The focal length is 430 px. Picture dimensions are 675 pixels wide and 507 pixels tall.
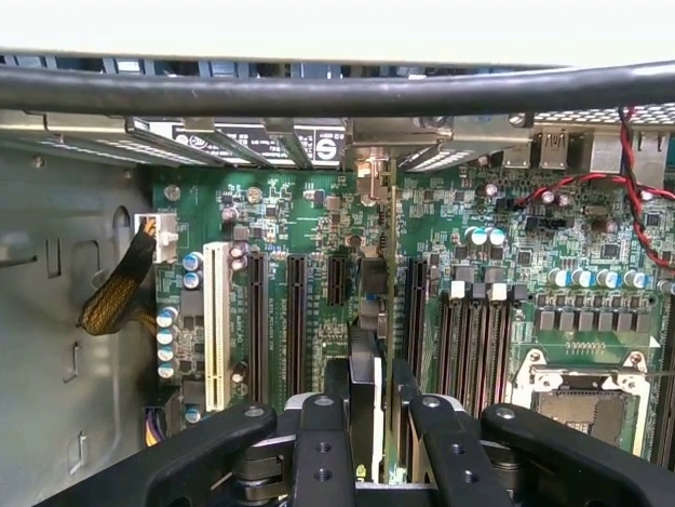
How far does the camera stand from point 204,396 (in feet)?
0.733

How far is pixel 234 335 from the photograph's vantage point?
22.3 cm

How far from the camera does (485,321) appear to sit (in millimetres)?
222

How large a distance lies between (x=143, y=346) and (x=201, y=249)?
6.2cm

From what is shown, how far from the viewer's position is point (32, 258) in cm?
14.2

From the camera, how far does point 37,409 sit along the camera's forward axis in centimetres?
14.5

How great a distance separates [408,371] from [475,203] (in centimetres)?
11.1

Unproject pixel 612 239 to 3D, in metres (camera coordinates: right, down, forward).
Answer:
(0.144, -0.007, 0.222)

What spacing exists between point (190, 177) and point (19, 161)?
87 mm

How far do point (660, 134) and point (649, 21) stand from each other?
6.07 inches

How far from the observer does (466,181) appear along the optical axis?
21.8 cm

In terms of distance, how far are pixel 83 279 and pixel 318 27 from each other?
0.155 m

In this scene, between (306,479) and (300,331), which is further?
(300,331)

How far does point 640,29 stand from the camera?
0.065 meters

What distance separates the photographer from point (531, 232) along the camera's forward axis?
0.724ft

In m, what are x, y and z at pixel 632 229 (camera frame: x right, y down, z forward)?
(0.154, -0.012, 0.221)

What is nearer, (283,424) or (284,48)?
(284,48)

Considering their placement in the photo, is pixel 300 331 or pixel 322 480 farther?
pixel 300 331

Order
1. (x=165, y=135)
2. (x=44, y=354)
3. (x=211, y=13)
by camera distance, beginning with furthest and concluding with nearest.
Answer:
(x=44, y=354) → (x=165, y=135) → (x=211, y=13)

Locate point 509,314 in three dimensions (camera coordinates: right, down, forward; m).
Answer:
(0.090, 0.032, 0.222)

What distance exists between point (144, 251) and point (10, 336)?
5.2 cm

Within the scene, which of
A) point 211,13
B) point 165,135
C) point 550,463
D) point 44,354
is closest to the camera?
point 211,13

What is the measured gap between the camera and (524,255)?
22.2 cm
